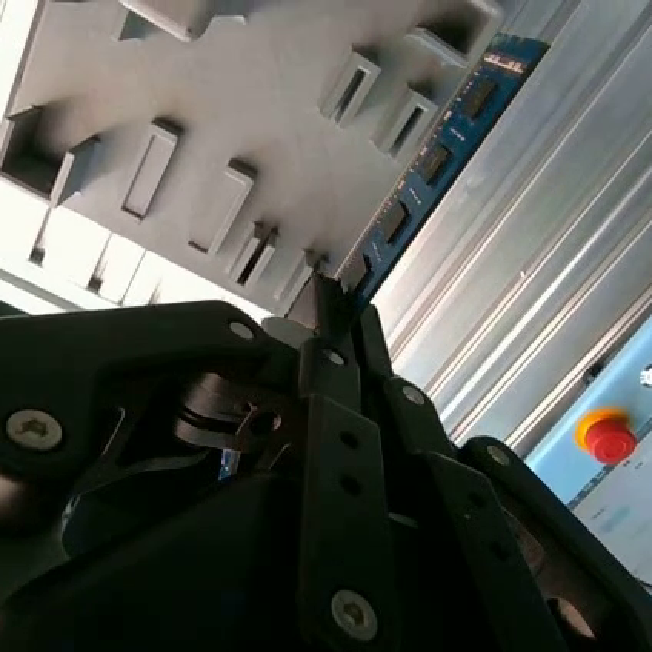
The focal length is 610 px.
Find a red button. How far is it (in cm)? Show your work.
Location: (611, 442)
Endpoints: (597, 421), (623, 460)
Span in pixels = sqrt((623 - 597)^2 + (460 - 421)^2) = 47 px
Actual span ≈ 2.9 cm
Distance from the camera = focal length * actual span / span in pixels = 610 * 2.9 / 47 = 37.6 cm
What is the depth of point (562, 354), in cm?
41.8
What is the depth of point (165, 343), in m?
0.10
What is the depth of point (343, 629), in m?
0.07
